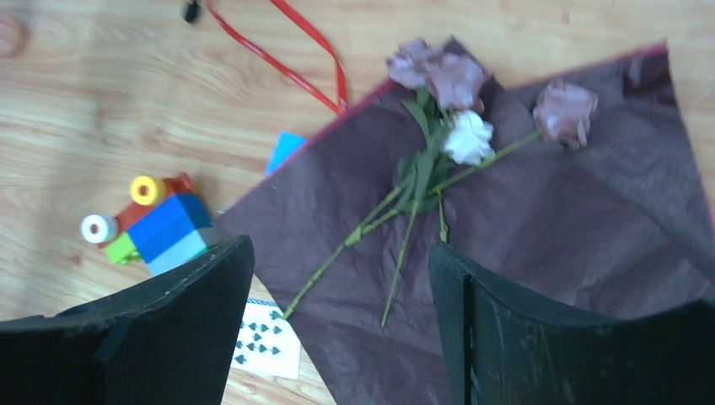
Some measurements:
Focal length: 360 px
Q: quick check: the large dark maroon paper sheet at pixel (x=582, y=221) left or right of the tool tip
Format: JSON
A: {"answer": "right"}
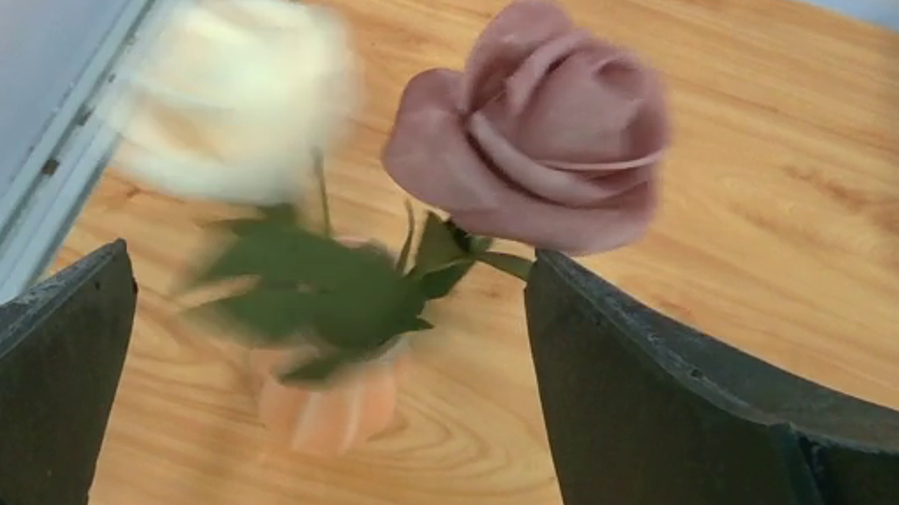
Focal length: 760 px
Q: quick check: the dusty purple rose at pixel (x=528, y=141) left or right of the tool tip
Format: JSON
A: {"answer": "right"}
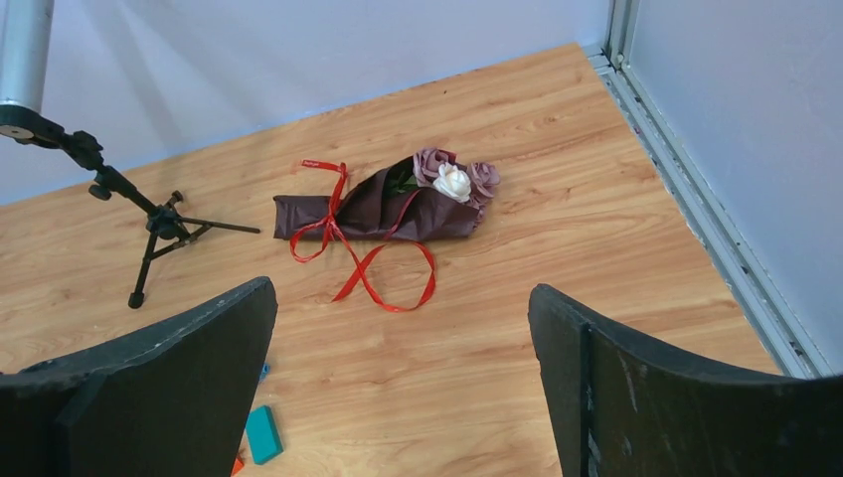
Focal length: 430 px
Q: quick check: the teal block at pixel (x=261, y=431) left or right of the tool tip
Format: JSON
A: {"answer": "left"}
